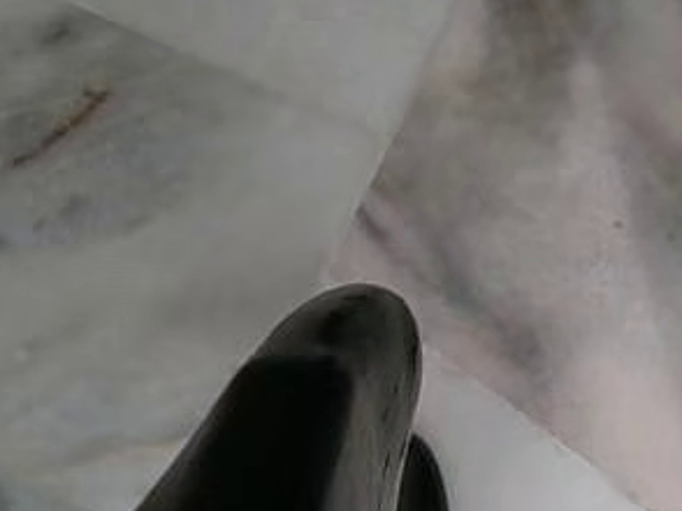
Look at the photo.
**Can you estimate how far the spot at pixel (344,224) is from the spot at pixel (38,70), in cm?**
24.4 centimeters

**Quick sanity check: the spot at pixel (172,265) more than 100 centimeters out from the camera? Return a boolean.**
false

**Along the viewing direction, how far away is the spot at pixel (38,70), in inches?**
27.5 inches

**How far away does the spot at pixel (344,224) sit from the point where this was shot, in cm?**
65.2 centimeters

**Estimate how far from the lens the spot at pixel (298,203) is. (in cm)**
65.9 centimeters

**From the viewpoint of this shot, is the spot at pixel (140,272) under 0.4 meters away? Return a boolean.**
false

